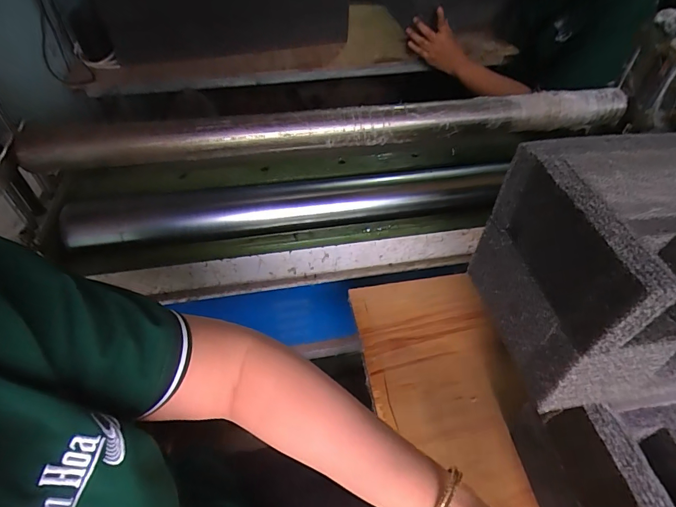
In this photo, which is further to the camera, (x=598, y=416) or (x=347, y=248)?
(x=347, y=248)

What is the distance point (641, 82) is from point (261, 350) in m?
0.62

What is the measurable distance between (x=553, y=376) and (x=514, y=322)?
0.188 feet

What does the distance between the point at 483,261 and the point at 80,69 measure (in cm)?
105.8

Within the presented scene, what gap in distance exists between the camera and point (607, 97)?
1.814ft

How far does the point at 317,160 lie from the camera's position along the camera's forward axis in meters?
0.67

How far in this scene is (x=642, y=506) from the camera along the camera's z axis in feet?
0.89

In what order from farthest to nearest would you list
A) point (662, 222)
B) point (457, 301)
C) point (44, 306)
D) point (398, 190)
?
point (398, 190), point (457, 301), point (662, 222), point (44, 306)

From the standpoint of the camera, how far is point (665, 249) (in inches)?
13.55

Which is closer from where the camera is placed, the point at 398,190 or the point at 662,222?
the point at 662,222

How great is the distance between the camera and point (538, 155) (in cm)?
28.5

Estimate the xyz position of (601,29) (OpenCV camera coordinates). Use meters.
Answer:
(0.596, -0.507, 0.879)

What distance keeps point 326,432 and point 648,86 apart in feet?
2.04

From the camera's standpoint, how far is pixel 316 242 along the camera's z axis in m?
0.59

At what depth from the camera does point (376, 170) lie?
2.112 ft

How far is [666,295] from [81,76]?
117.6cm

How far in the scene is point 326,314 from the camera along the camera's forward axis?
679mm

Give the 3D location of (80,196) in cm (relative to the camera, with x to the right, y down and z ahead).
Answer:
(-36.3, -8.0, 56.8)

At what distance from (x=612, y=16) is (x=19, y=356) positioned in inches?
45.88

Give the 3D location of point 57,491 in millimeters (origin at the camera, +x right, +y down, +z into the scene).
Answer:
(-137, 117, 197)

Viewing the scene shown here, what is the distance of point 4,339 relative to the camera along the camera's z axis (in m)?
0.20

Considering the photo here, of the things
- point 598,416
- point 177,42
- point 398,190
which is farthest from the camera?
point 177,42

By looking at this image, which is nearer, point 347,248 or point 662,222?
point 662,222
